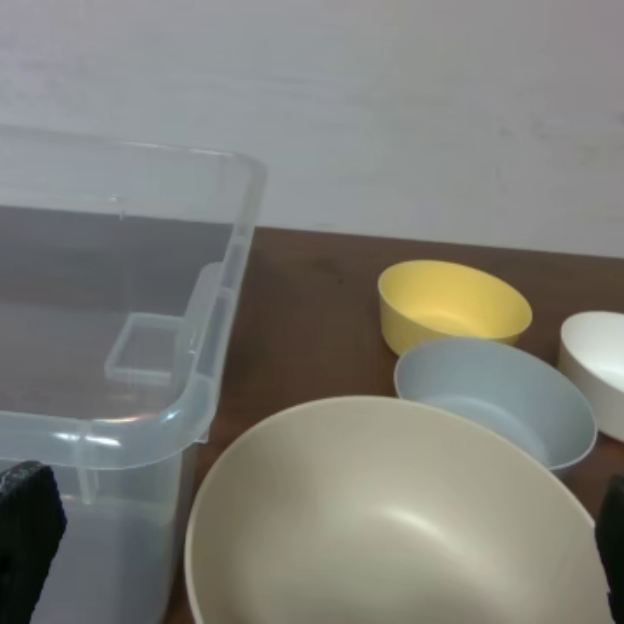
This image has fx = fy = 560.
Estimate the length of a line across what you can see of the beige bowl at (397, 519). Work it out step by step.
True span ≈ 16.7 cm
Opposite edges: (193, 509), (585, 509)
Apparent span = 585 - 193 = 392 px
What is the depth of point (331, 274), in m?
0.536
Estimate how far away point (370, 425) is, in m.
0.286
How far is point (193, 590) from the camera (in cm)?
19.8
